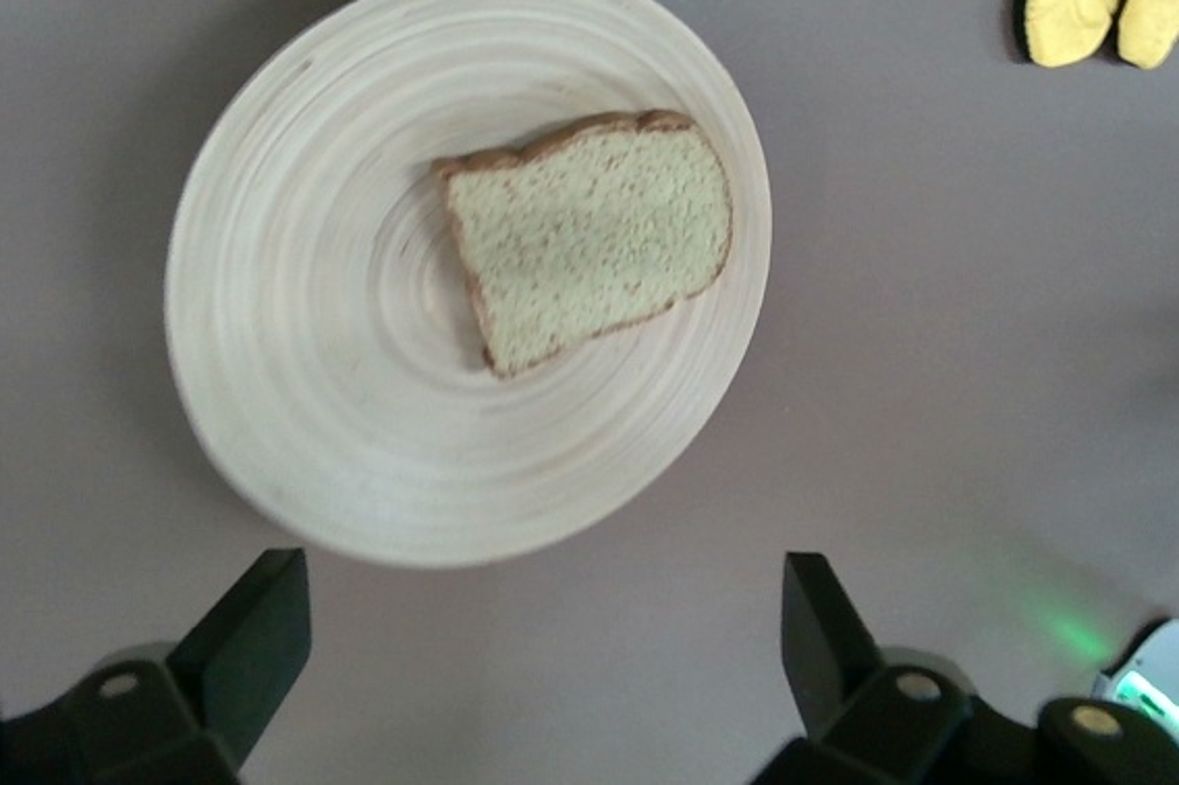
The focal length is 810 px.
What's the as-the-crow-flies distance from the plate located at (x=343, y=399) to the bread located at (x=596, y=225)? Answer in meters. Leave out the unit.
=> 0.151
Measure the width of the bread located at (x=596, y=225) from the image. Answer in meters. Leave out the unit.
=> 0.140
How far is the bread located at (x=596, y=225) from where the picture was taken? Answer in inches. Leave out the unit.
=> 15.9
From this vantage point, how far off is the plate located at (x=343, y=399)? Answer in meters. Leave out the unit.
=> 0.394
